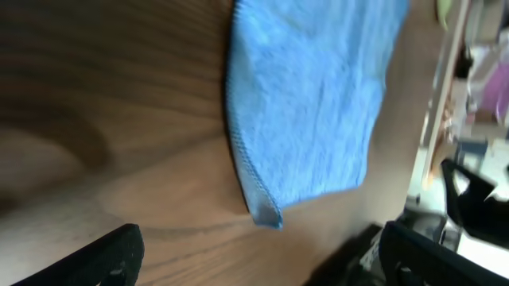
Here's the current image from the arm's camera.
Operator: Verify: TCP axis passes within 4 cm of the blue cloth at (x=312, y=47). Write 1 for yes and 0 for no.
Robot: 0
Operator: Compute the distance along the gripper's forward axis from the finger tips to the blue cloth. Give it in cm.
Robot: 16.5
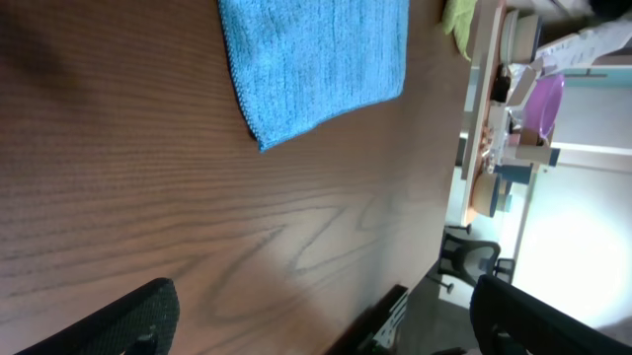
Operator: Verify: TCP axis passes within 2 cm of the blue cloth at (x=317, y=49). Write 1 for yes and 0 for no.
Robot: 0
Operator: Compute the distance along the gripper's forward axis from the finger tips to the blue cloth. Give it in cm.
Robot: 22.1
